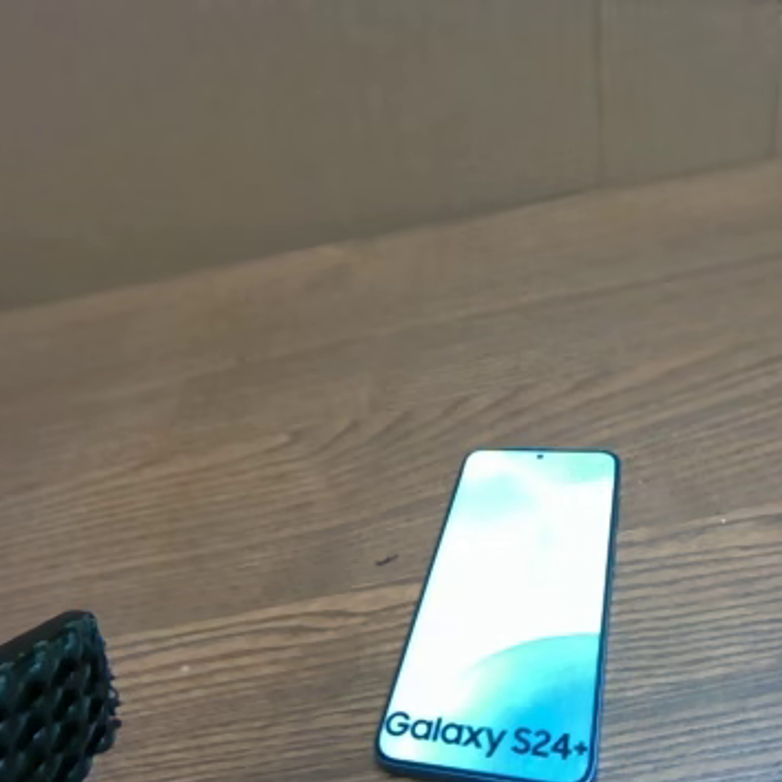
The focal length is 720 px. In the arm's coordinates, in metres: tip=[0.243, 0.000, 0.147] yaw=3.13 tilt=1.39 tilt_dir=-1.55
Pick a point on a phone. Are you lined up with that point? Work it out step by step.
Phone: at (489, 725)
Spot straight below the gripper: below the image
Offset right in the image: about -0.011 m
Offset up in the image: about 0.071 m
Image right, in the arm's axes = (cos(yaw), sin(yaw)) = (cos(3.13), sin(3.13)) = (-1.000, 0.012)
Image up, in the arm's axes = (-sin(yaw), cos(yaw)) = (-0.012, -1.000)
Move = offset right * image right + offset up * image up = -0.011 * (-1.000, 0.012) + 0.071 * (-0.012, -1.000) = (0.010, -0.071) m
Target = tip + move = (0.243, 0.000) + (0.010, -0.071) = (0.253, -0.071) m
Length of the move = sqrt(0.010^2 + (-0.071)^2) = 0.072 m
Lined up (within 0.02 m)? 0.072 >= 0.02, so no
